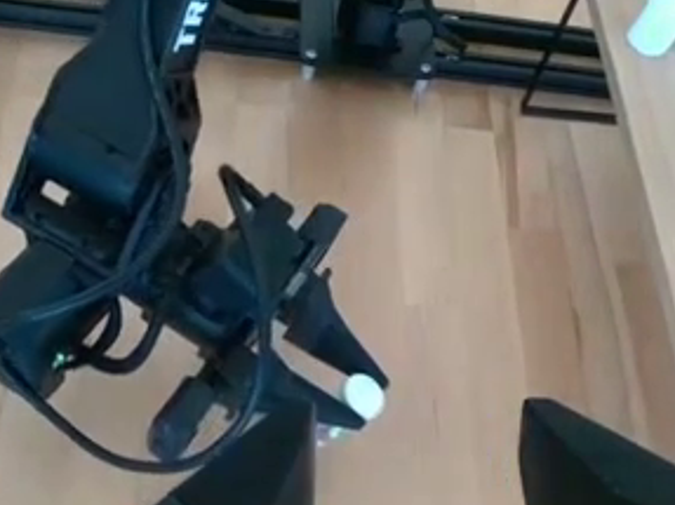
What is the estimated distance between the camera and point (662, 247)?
1.569ft

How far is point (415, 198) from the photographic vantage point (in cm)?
65.5

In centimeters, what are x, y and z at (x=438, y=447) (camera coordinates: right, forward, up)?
(7.3, 53.6, -14.1)

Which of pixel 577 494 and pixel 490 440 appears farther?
pixel 490 440

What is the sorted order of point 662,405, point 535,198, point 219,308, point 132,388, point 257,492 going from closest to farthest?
point 257,492
point 219,308
point 132,388
point 662,405
point 535,198

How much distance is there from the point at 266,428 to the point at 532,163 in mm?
643

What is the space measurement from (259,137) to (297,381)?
30.2 cm

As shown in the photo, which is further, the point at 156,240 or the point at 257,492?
the point at 156,240

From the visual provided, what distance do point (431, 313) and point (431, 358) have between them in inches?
1.53

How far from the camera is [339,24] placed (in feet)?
2.343

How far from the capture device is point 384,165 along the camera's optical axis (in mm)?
668

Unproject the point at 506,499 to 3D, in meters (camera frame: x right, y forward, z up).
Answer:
(0.120, 0.524, -0.175)

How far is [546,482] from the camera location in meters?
0.091

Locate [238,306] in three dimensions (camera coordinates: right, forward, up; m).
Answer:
(-0.054, 0.410, -0.030)

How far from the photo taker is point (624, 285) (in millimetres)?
643

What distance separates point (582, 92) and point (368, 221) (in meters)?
0.279

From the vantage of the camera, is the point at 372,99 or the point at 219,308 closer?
the point at 219,308

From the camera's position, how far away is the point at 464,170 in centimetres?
68.2

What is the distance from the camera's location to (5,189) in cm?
59.2

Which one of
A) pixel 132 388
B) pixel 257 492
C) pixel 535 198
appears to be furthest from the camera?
pixel 535 198

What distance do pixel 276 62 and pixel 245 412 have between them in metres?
0.410

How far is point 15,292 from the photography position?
0.374 m

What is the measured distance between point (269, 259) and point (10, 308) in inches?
5.15
